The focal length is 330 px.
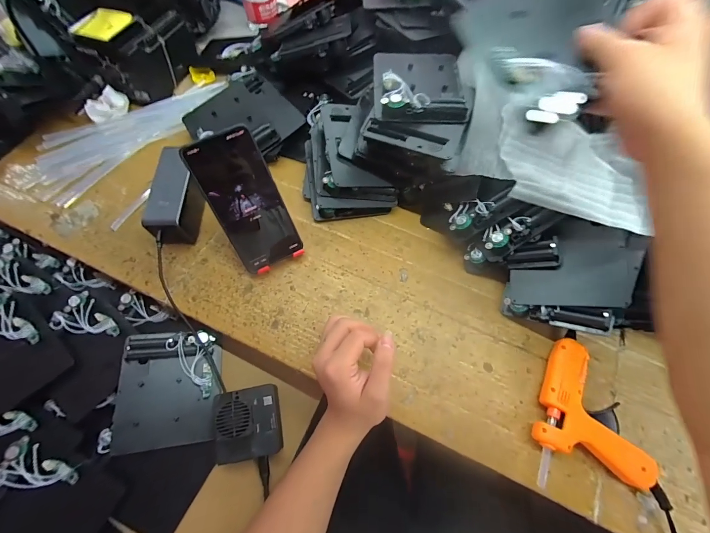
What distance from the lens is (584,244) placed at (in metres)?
0.375

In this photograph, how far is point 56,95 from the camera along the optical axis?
57.0cm

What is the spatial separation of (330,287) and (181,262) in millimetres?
207

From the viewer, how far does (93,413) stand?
400mm

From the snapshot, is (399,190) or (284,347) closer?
(284,347)

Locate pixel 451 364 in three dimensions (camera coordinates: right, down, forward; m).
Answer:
(0.115, 0.117, 0.392)

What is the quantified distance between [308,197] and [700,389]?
1.445 feet

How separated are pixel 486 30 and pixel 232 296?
1.309 feet

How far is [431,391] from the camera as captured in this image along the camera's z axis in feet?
1.257

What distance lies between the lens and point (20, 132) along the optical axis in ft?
1.730

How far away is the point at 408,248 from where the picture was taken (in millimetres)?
453

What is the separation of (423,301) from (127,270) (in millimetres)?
396

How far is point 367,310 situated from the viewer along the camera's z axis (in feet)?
1.373

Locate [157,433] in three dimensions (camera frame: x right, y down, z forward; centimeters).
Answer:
(-23.4, 19.8, 39.1)

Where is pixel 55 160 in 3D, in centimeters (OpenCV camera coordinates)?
(-50.7, -17.8, 55.7)

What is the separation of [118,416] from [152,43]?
21.50 inches

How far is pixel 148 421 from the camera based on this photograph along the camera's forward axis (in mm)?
393

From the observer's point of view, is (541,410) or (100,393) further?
(100,393)

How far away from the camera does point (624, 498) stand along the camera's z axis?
13.38 inches

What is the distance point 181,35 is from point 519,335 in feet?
2.353

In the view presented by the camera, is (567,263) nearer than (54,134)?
Yes
